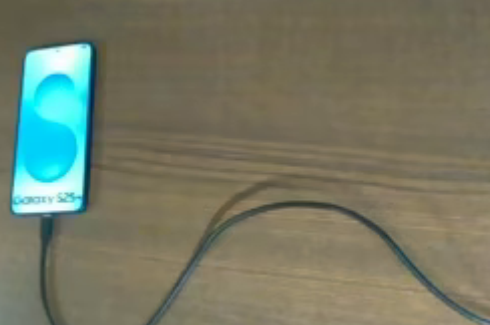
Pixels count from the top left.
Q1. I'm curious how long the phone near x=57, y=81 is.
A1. approx. 156 mm

